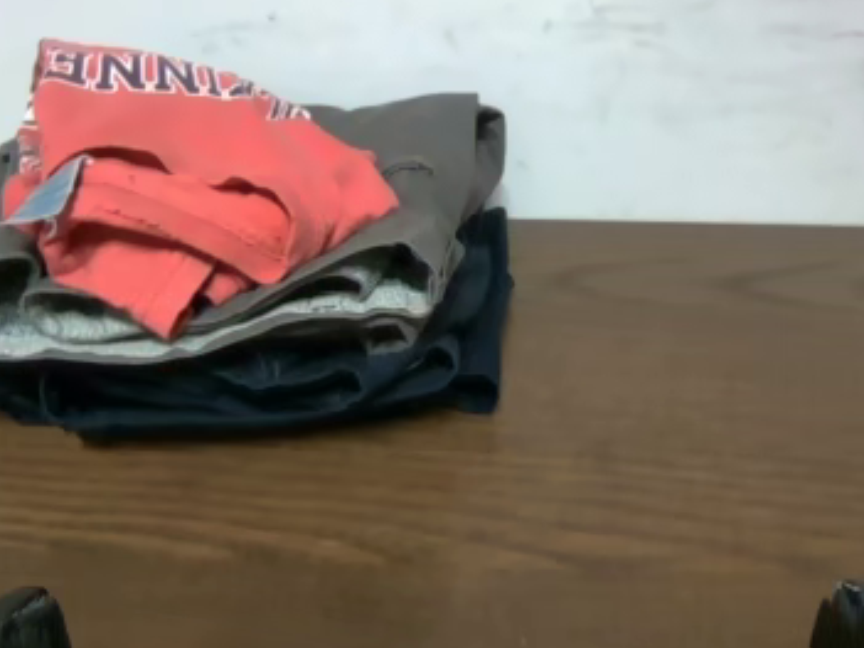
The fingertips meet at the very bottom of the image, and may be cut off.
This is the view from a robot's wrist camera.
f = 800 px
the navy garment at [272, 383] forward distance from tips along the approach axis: 24 cm
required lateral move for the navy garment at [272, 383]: Left
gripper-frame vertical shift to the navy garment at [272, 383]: Down 10 cm
